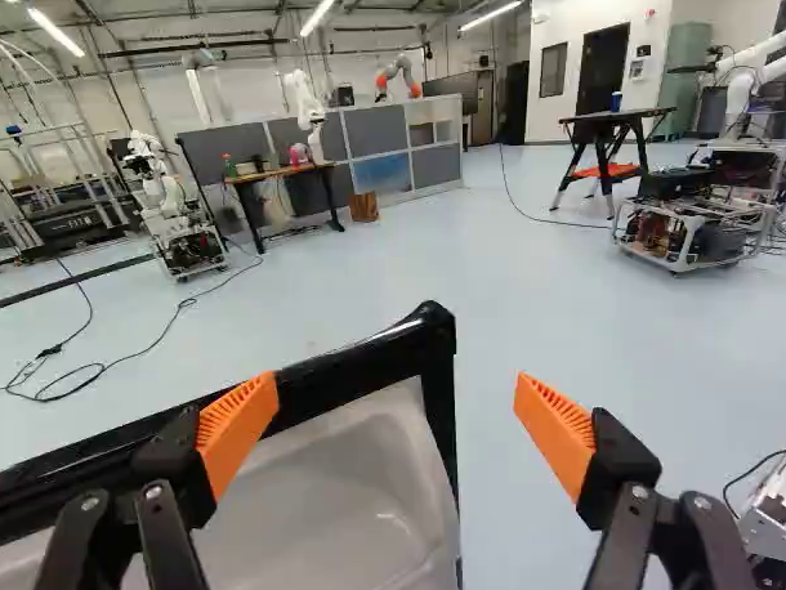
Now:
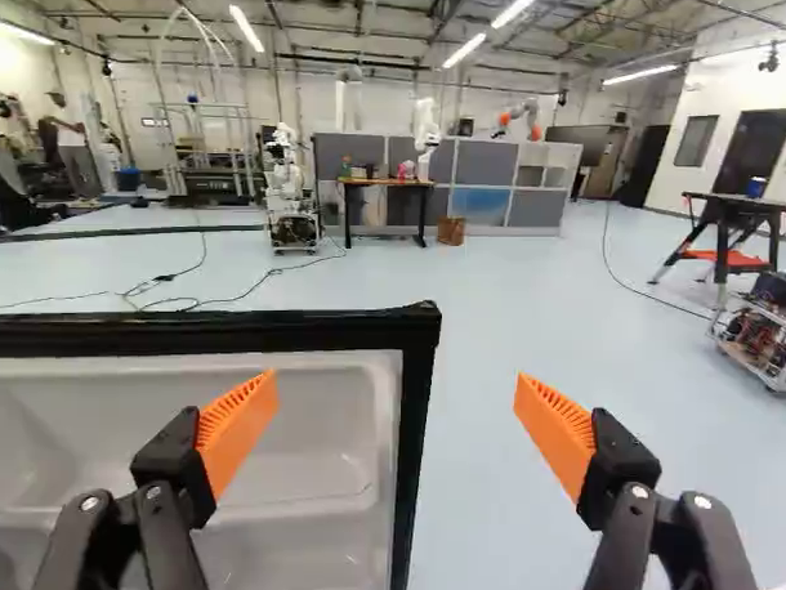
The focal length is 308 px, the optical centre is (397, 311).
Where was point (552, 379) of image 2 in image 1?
[504, 322]
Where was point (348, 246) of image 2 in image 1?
[262, 251]
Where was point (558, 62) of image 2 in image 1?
[414, 14]
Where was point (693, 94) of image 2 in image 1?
[541, 26]
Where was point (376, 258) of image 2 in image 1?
[297, 255]
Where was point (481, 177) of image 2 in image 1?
[376, 145]
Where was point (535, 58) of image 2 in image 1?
[390, 14]
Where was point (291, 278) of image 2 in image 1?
[209, 305]
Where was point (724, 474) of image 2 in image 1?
[665, 356]
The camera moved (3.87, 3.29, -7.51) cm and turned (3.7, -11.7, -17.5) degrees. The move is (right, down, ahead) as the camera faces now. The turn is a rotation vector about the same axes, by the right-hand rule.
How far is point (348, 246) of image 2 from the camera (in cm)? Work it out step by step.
Match in image 1: (262, 251)
Lens distortion: small
With the camera's turn undone = (262, 251) rotated by (-3.7, 11.7, 17.5) degrees = (351, 248)
Disparity in x = 351 - 348 = 3 px, too small to triangulate
Estimated depth ~ 362.7 cm
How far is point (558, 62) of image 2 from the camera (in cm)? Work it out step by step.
Match in image 1: (414, 14)
Lens distortion: small
With the camera's turn undone = (414, 14) rotated by (-3.7, 11.7, 17.5) degrees = (562, 61)
Disparity in x = 562 - 558 = 4 px, too small to triangulate
Estimated depth ~ 670.1 cm
